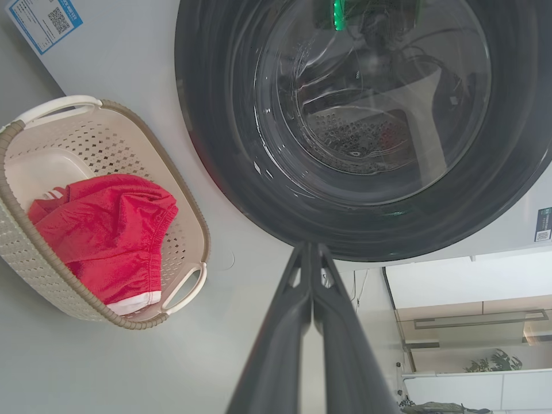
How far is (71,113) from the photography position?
1.095 ft

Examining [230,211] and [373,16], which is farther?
[230,211]

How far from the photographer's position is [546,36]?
0.23 metres

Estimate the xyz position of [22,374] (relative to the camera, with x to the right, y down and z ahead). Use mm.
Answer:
(-300, 198, 338)

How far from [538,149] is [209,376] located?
693mm

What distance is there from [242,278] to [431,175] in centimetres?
39.4

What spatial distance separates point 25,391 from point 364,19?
0.59 m

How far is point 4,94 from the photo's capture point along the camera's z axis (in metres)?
0.40

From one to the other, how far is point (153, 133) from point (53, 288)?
0.777 ft

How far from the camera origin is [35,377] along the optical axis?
349 millimetres

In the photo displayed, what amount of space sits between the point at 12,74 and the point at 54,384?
421 millimetres

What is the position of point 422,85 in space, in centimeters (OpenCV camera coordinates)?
(18.7, -15.5, 34.4)

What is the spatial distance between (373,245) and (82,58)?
0.47 meters

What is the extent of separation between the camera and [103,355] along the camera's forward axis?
428mm

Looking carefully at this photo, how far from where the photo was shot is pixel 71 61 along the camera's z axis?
401 mm

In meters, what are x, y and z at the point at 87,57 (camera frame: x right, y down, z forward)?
(-0.245, -0.195, 0.394)

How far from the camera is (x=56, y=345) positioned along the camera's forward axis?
0.38 meters

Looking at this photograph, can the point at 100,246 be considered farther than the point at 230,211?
No

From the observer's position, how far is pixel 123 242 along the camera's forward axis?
1.161 feet

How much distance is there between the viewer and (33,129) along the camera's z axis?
30.4cm
